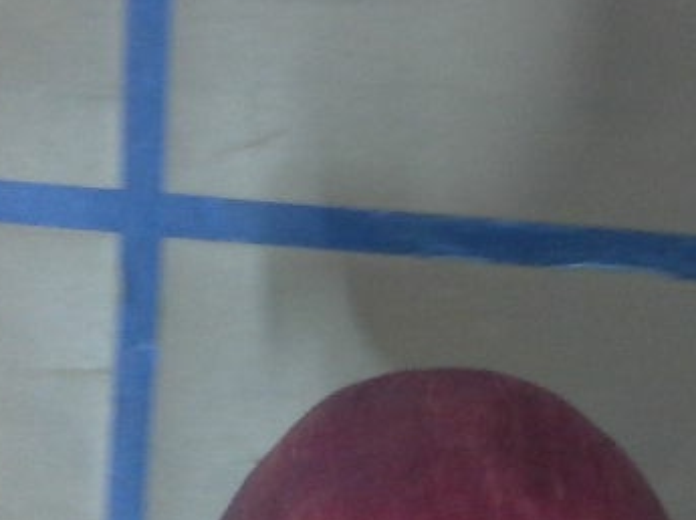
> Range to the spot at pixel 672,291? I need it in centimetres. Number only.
20.5
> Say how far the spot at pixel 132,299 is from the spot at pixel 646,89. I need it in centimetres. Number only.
12.3
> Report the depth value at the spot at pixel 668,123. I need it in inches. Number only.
7.7
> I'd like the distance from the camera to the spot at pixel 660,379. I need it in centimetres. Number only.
21.1
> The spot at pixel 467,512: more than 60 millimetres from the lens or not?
yes
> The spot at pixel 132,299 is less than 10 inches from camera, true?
yes
